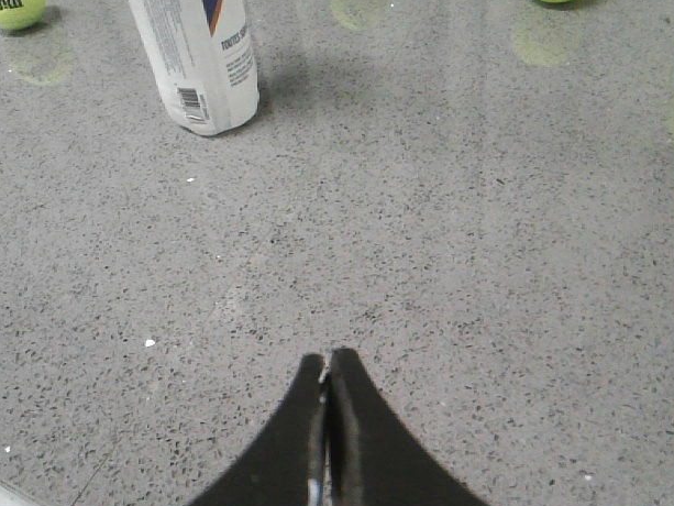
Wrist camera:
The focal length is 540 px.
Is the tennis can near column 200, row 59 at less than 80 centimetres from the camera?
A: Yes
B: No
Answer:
A
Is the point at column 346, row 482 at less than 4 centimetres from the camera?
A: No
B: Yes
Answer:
A
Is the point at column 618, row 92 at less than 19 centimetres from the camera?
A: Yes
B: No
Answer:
B
